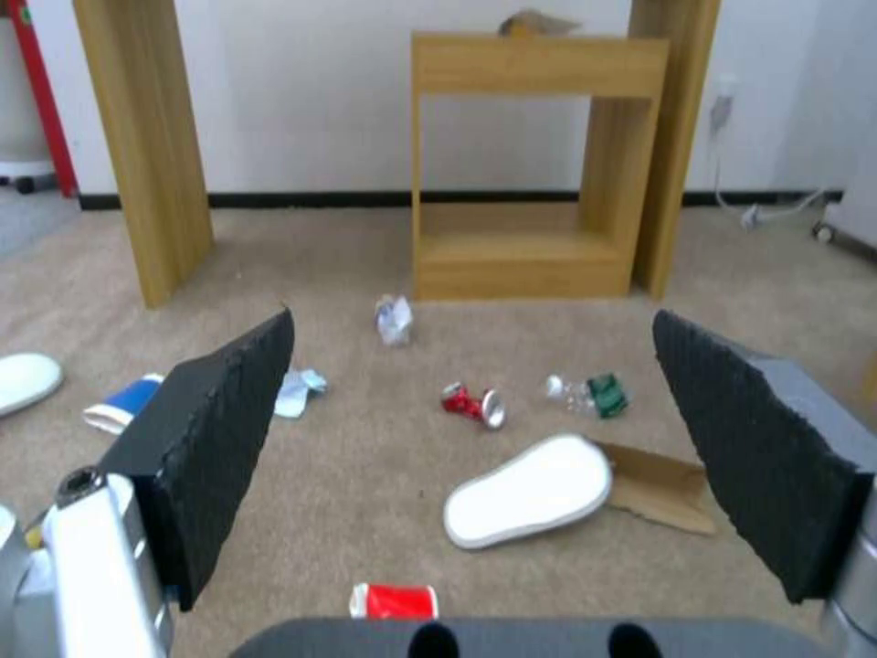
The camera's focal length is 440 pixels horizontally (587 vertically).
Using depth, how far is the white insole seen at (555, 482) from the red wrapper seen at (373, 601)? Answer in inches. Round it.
11 in
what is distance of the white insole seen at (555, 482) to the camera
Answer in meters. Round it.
0.64 m
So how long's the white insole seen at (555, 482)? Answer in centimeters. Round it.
25 cm
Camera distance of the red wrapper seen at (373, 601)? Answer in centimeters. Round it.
50 cm
